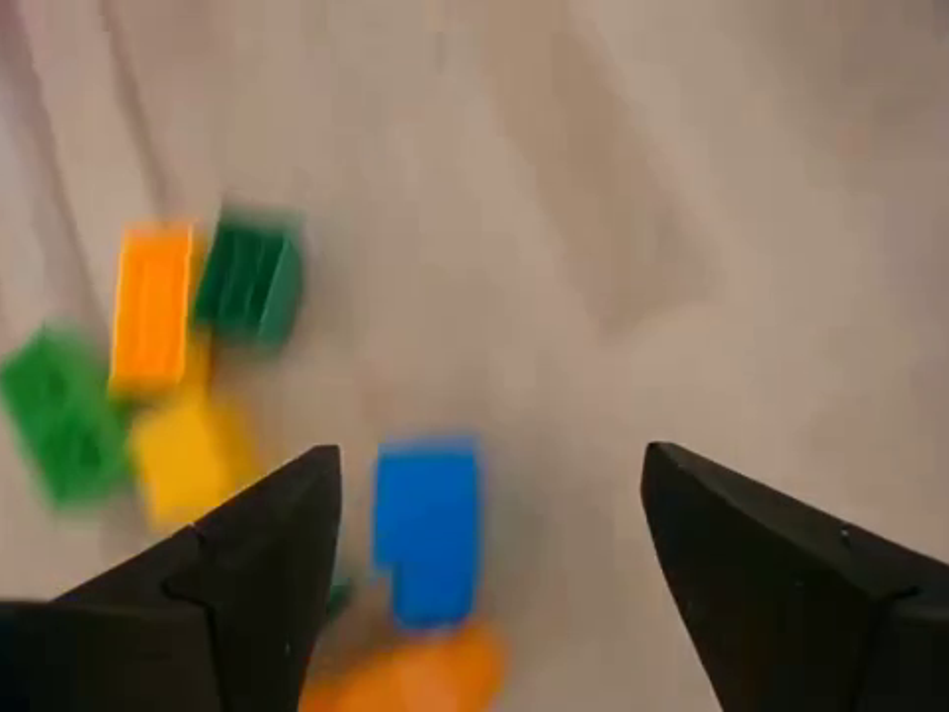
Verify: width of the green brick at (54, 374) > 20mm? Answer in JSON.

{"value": true}

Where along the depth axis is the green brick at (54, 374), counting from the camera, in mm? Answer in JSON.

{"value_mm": 236}

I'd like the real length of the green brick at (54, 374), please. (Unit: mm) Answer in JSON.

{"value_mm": 65}

